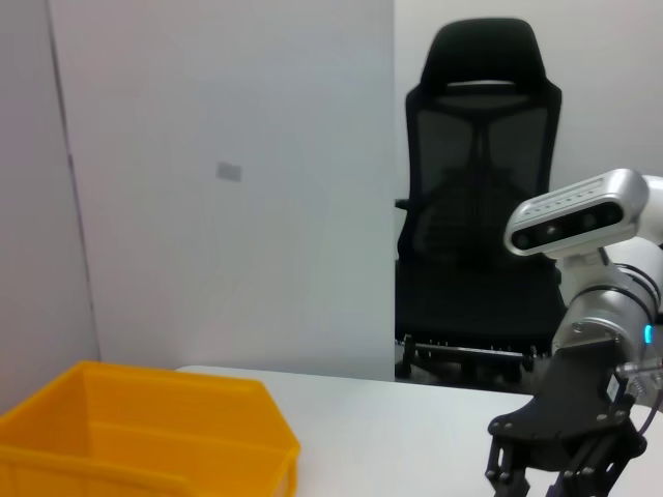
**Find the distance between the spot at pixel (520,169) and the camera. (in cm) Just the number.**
206.9

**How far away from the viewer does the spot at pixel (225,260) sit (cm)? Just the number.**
80.7

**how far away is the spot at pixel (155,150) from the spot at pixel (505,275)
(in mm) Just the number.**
1502

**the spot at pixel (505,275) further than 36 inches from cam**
Yes.

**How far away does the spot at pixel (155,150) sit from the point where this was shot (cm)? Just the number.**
76.9

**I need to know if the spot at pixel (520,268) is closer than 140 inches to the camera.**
Yes.

